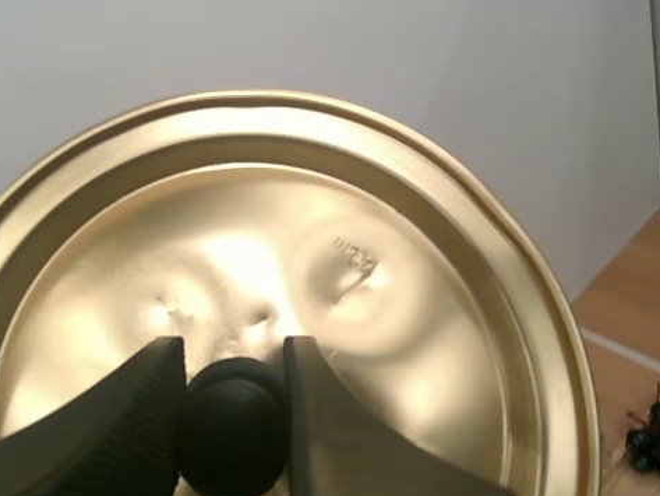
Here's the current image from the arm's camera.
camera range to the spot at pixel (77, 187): 0.14 m
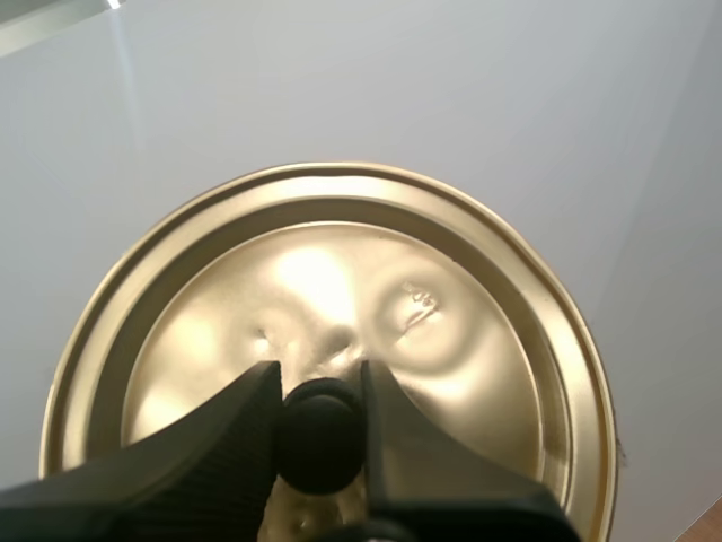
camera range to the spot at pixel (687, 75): 0.53 m
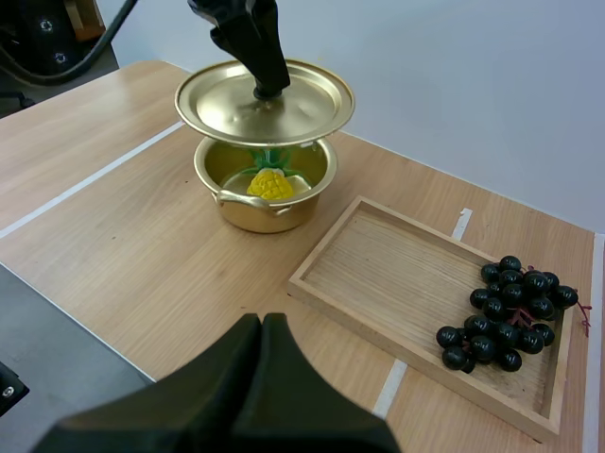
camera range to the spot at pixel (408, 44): 0.46 m
